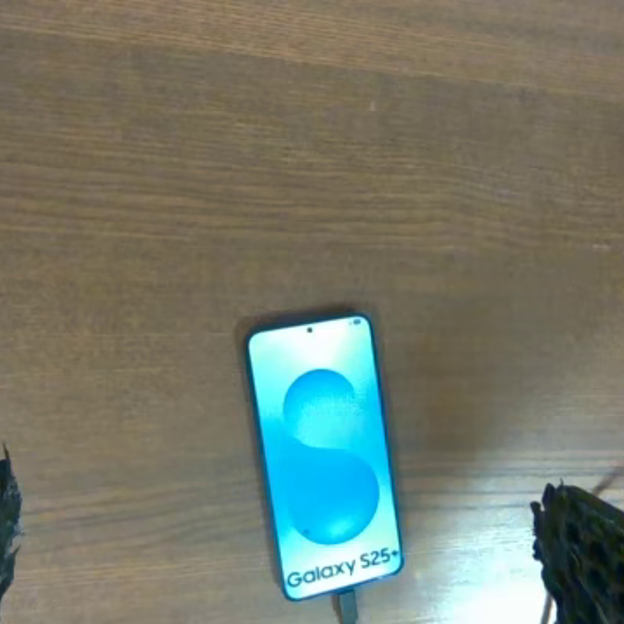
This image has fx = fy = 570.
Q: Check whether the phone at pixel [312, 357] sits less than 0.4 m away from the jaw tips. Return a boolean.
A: true
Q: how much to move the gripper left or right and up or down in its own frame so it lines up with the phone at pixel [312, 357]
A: right 0.014 m / down 0.091 m
